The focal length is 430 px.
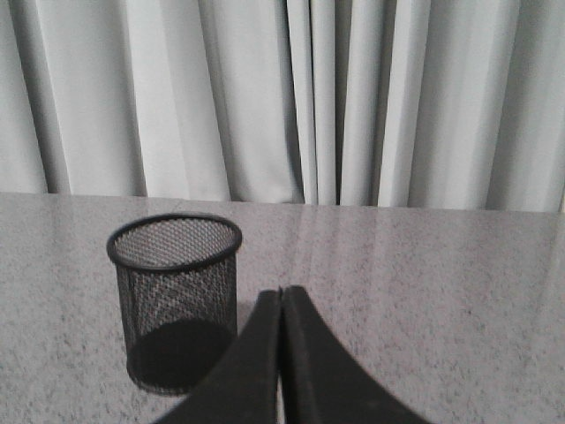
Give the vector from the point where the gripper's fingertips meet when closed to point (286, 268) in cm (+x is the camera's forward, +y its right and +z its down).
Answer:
(34.1, 0.0, 3.8)

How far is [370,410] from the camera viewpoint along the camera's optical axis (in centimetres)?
6.3

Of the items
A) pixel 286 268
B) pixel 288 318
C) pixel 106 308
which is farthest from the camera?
pixel 286 268

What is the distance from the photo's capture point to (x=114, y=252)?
0.278m

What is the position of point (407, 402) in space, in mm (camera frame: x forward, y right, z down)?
(286, 80, 131)

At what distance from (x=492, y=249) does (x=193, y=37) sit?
1.560 feet

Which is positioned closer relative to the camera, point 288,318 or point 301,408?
point 301,408

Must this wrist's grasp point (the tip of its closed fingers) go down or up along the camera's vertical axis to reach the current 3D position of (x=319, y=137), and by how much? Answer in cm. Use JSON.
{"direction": "up", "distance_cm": 12.9}

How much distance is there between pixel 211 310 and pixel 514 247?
396 mm

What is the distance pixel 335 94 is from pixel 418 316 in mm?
374

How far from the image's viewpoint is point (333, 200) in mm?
671

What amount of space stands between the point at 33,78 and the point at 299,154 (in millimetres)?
410

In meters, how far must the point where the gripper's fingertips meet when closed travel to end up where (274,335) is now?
0.030

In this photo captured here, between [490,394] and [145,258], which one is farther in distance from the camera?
[145,258]

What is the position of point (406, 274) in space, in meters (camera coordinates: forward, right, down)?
(0.451, 0.126, 0.074)

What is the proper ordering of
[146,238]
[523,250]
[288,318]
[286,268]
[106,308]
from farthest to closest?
1. [523,250]
2. [286,268]
3. [106,308]
4. [146,238]
5. [288,318]

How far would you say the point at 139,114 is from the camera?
0.641 metres

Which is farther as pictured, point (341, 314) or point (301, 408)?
point (341, 314)

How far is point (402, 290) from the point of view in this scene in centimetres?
42.0

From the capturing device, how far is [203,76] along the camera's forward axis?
62.2cm

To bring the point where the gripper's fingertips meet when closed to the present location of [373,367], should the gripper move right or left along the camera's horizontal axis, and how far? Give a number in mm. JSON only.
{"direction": "right", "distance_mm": 63}

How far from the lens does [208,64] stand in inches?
24.84

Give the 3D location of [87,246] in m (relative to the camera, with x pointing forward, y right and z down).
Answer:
(0.502, -0.228, 0.050)

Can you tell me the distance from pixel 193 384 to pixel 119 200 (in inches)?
16.42

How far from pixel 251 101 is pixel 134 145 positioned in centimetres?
19.5

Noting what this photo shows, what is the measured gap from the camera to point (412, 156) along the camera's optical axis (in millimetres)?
670

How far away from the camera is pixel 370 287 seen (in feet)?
1.393
